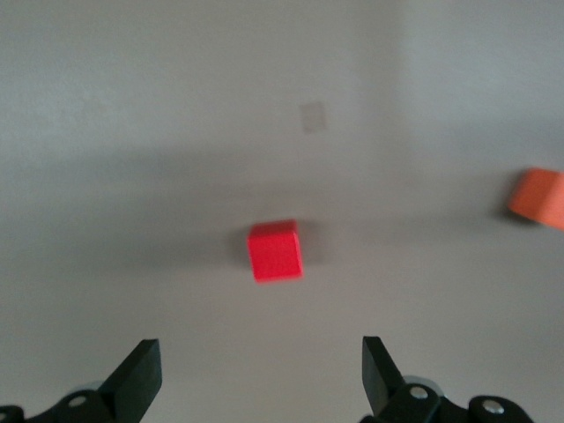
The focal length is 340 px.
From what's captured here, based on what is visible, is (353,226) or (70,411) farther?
(353,226)

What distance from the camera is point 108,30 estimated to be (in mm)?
325

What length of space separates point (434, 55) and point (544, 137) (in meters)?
0.144

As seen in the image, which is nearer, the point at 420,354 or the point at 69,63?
the point at 69,63

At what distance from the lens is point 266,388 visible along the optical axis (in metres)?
0.430

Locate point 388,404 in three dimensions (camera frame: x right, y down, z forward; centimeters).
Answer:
(3.1, 5.7, 10.2)

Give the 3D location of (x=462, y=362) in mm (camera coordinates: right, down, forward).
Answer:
(219, 181, 417)

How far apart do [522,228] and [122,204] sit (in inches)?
17.29

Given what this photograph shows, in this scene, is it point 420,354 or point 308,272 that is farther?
point 420,354

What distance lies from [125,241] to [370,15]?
0.344 metres

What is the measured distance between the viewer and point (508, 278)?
0.388 metres

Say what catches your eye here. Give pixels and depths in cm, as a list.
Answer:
- red block (274,251): 33.0 cm
- orange cube (538,196): 33.5 cm

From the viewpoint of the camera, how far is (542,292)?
392mm

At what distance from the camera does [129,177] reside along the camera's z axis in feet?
1.187

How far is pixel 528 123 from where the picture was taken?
0.344 metres

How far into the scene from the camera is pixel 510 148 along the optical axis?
350 mm

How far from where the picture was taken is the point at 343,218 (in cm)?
37.1

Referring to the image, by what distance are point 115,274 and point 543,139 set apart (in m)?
0.485
